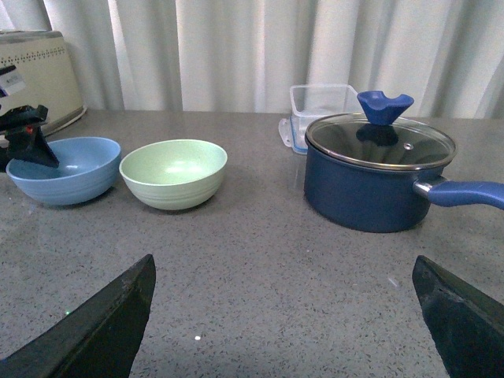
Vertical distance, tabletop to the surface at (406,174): 3.2 inches
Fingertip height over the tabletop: 6.2 inches
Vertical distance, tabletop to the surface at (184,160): 1.2 inches
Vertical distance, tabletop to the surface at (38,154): 2.4 inches
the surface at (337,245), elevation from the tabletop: 0.0 inches
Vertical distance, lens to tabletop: 9.0 inches
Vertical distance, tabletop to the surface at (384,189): 2.4 inches
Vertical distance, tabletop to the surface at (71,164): 0.9 inches
